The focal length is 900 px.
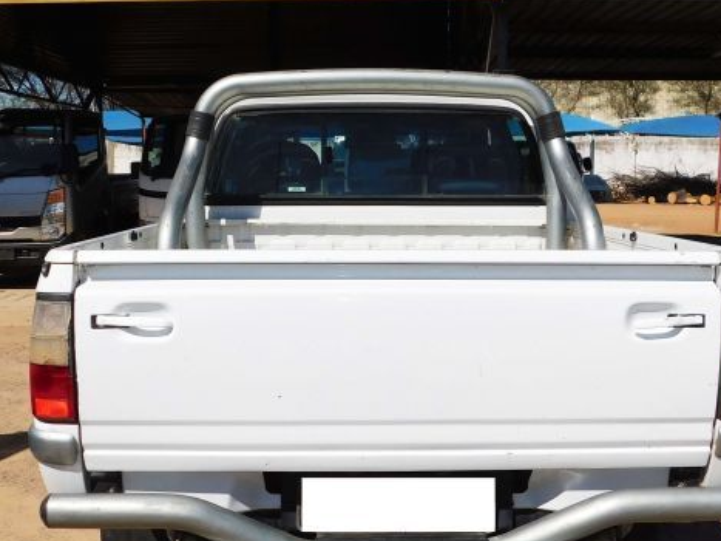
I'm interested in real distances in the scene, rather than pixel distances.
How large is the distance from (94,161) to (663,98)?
145 feet

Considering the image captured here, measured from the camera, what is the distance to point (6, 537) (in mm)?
3830

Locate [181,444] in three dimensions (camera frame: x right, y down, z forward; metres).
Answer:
(-0.47, 0.45, 2.34)

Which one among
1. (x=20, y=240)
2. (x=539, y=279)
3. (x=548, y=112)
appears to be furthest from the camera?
(x=20, y=240)

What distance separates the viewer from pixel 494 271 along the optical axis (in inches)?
91.4

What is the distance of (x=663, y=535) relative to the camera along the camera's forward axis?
3859mm

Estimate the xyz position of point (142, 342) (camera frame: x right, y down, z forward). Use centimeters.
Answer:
(-56, 18, 231)

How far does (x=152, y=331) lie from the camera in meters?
2.31

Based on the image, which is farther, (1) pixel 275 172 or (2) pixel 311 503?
(1) pixel 275 172

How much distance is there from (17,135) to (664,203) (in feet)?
72.3

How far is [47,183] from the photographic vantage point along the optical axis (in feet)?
35.5

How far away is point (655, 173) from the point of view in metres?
28.9

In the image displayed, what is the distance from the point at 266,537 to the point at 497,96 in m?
2.10

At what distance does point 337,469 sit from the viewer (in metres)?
2.35

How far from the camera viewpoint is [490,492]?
7.79 feet

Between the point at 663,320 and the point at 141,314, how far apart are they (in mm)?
1353

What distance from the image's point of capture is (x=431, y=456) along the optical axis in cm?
234

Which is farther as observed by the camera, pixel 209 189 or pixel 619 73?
pixel 619 73

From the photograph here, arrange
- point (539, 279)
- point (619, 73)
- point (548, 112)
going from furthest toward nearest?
point (619, 73)
point (548, 112)
point (539, 279)

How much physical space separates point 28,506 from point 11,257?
712cm

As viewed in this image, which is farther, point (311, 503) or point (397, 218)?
point (397, 218)

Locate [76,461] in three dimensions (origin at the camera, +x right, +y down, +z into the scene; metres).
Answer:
(-0.75, 0.50, 2.37)

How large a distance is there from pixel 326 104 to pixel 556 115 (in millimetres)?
961
